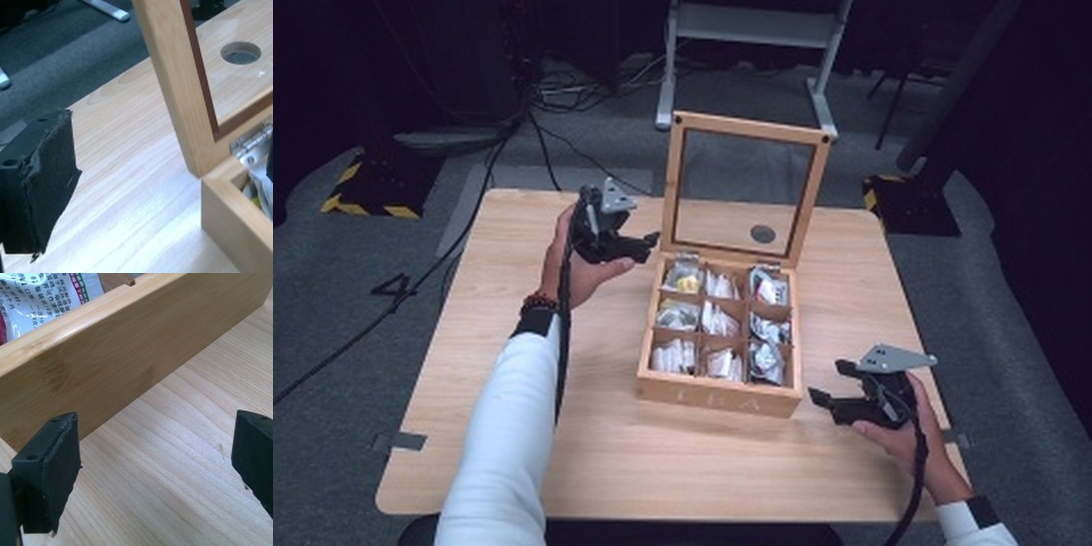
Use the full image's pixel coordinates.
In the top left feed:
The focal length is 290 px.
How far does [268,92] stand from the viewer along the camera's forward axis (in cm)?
19.5

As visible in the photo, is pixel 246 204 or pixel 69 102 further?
pixel 69 102

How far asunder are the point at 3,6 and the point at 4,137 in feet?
3.322

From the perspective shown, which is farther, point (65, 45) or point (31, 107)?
point (65, 45)

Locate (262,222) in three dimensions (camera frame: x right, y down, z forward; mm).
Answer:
(69, 47, 155)

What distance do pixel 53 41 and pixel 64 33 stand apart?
0.299 feet

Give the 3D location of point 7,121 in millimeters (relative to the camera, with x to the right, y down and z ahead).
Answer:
(-586, -71, 1370)

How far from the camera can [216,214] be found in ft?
0.616

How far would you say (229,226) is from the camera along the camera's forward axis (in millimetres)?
180

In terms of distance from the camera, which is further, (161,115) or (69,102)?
(69,102)

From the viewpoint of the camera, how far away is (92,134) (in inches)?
12.63

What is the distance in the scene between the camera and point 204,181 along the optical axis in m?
0.178

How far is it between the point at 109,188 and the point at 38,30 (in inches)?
71.94

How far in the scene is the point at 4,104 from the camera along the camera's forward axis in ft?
4.749

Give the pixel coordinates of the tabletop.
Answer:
[239,53]

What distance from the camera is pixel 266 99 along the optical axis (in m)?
0.191

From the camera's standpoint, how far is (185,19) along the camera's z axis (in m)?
0.142

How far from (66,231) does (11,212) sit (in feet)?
0.621
